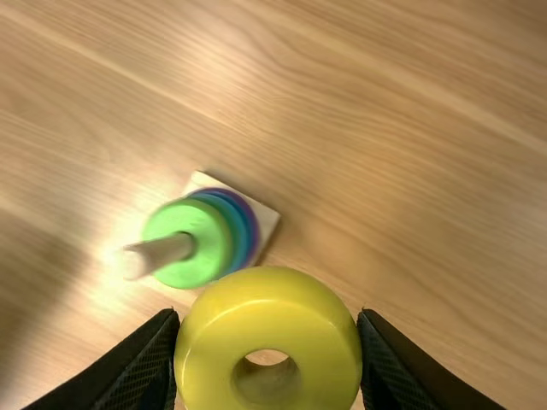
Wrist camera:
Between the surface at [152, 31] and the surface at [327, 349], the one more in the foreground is the surface at [327, 349].
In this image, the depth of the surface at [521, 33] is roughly thirty centimetres.
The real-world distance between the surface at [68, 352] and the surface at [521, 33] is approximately fifty-two centimetres.
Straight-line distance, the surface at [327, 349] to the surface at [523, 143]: thirty-two centimetres.
